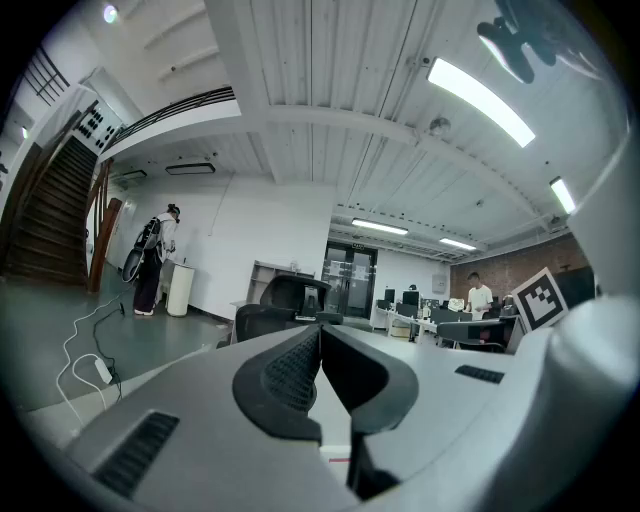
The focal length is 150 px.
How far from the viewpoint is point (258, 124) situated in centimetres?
130.5

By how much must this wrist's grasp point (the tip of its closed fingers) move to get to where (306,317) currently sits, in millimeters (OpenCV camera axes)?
(-62, 210, 477)

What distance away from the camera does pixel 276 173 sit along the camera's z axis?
2.210 metres

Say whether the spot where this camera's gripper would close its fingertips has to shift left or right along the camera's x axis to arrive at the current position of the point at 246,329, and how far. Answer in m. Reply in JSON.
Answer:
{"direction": "left", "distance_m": 0.301}

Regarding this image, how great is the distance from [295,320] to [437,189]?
2.954m

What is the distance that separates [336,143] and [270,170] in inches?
51.65

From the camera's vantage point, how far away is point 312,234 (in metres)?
2.362

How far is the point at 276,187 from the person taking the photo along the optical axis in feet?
8.250

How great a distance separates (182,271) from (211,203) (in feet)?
4.490

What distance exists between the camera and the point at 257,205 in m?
2.419

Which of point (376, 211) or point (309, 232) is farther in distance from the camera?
point (376, 211)

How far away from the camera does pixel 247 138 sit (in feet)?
5.776

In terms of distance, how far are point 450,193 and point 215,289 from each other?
4.297m

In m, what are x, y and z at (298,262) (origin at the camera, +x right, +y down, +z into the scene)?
(-0.322, 0.139, 2.255)

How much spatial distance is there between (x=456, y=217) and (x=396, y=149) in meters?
2.363

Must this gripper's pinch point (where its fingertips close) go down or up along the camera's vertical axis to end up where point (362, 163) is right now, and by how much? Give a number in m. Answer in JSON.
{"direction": "up", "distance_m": 1.396}

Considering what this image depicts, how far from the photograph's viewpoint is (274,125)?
1.500 m

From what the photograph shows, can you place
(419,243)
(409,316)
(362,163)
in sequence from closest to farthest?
(362,163) → (409,316) → (419,243)

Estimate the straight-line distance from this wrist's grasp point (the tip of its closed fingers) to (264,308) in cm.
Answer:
52.4

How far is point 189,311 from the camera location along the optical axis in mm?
1984

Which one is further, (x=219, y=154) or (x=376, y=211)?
(x=376, y=211)

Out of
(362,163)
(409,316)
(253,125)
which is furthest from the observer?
(409,316)

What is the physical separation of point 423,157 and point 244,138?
2548 mm

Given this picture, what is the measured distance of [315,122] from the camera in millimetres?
1311

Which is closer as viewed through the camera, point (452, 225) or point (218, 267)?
point (218, 267)

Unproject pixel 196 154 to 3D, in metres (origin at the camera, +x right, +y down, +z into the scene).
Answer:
(-2.222, -1.786, 1.970)

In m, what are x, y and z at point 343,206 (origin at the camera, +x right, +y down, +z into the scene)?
(0.538, -1.065, 3.313)
